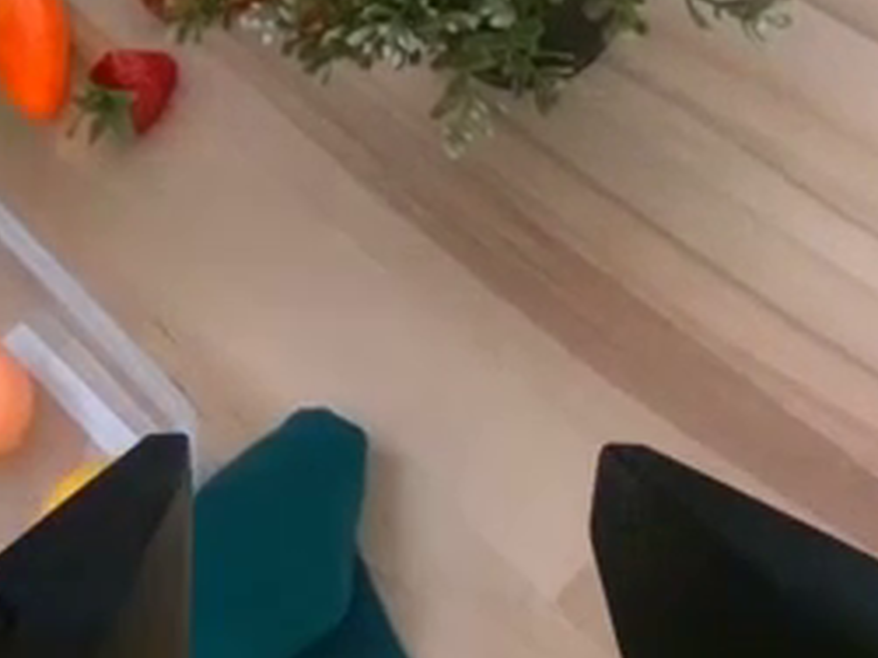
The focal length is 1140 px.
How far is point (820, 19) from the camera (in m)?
0.386
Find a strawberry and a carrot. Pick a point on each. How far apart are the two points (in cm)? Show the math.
Strawberry: pixel (134, 75), depth ~ 45.7 cm
Carrot: pixel (19, 1), depth ~ 47.5 cm
Offset across the image ~ 6.1 cm
Depth offset = 47.5 - 45.7 = 1.8 cm
Total distance = sqrt(offset across the image**2 + depth offset**2) = sqrt(6.1**2 + 1.8**2) = 6.4 cm
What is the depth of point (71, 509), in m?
0.089
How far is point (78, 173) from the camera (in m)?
0.478
